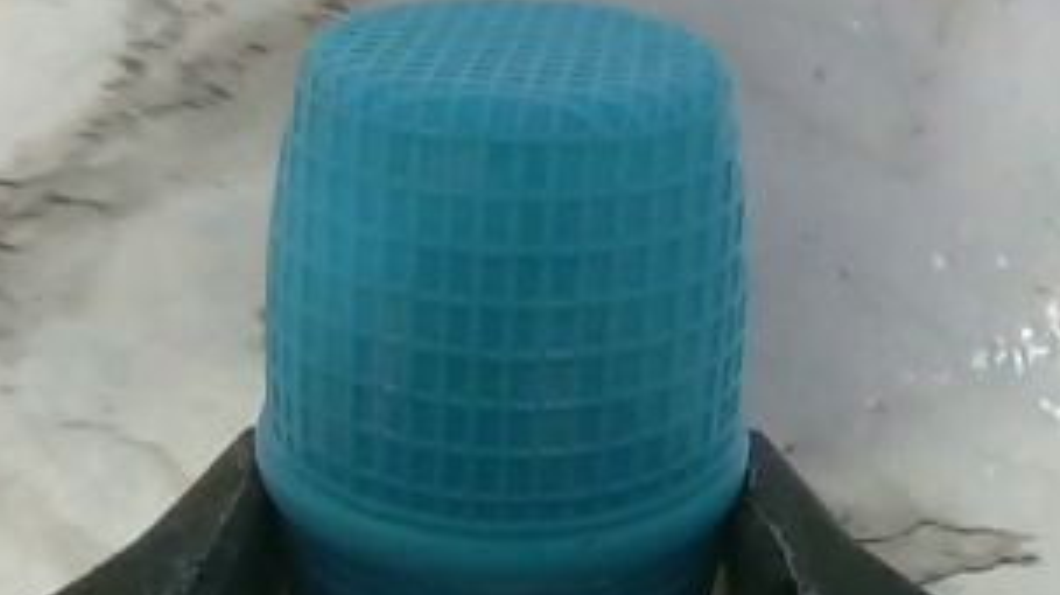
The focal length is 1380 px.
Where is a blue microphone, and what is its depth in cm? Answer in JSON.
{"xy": [498, 446], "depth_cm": 10.4}
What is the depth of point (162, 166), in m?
0.198
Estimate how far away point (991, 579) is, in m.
0.189
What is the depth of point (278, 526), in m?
0.120
